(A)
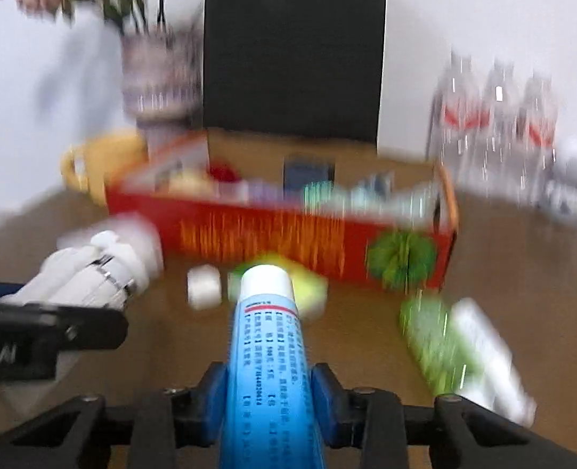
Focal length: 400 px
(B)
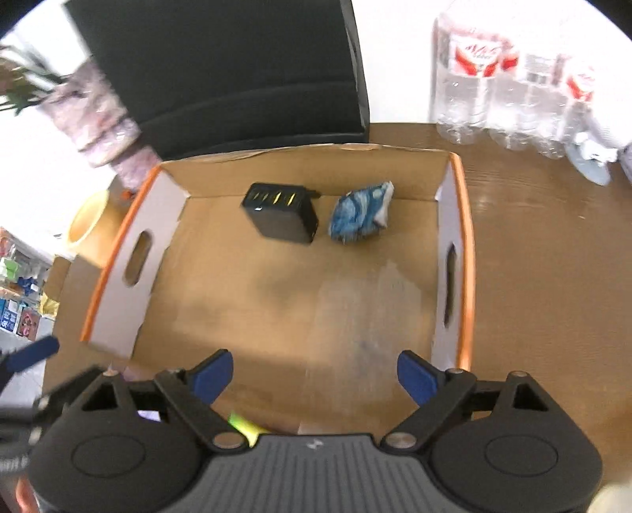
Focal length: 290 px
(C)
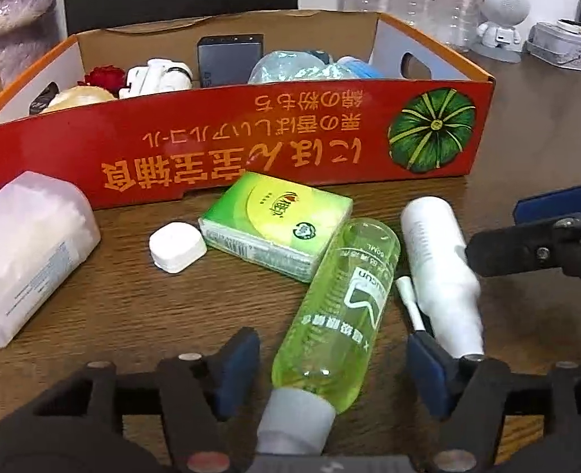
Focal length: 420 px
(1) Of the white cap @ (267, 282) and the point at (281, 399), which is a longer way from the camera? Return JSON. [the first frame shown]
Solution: {"estimate": "white cap @ (267, 282)"}
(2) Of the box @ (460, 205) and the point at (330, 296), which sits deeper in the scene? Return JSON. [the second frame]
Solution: {"estimate": "point at (330, 296)"}
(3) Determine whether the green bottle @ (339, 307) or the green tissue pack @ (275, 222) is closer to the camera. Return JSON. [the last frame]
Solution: {"estimate": "green bottle"}
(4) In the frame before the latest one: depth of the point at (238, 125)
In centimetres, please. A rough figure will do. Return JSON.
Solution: {"estimate_cm": 26}
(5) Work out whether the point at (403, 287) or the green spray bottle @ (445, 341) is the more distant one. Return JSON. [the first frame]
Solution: {"estimate": "point at (403, 287)"}
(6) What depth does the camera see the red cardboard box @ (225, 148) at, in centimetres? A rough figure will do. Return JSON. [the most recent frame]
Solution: {"estimate_cm": 23}
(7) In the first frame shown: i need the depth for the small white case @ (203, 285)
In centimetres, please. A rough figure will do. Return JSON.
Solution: {"estimate_cm": 31}
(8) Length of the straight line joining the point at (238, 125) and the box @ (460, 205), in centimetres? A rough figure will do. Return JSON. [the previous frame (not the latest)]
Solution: {"estimate_cm": 22}
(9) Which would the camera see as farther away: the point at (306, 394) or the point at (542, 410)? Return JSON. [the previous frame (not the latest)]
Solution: {"estimate": "point at (306, 394)"}
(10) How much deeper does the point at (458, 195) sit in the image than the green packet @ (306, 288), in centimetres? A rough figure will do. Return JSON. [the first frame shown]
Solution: {"estimate_cm": 28}
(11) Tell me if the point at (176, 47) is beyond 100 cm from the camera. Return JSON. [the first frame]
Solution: {"estimate": false}
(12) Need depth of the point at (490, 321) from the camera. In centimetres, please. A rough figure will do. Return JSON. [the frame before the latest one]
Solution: {"estimate_cm": 22}
